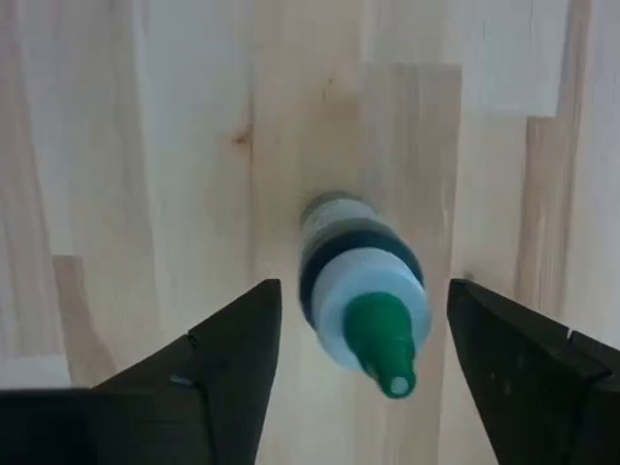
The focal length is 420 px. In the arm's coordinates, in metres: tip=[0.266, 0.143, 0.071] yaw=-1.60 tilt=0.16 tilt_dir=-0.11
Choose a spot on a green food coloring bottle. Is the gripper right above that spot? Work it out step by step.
Green food coloring bottle: at (358, 296)
Going straight down, the gripper lands at: (375, 302)
Offset right in the image ≈ -0.006 m
Offset up in the image ≈ 0.007 m
Image right, in the arm's axes = (cos(yaw), sin(yaw)) = (cos(-1.60), sin(-1.60)) = (-0.029, -1.000)
Image up, in the arm's axes = (-sin(yaw), cos(yaw)) = (1.000, -0.029)
Move = offset right × image right + offset up × image up = -0.006 × (-0.029, -1.000) + 0.007 × (1.000, -0.029) = (0.007, 0.006) m
Goal = tip + move = (0.266, 0.143) + (0.007, 0.006) = (0.273, 0.149) m
Length of the move = √(0.007² + 0.006²) = 0.009 m
Lined up (within 0.02 m)? 0.009 < 0.02, so yes
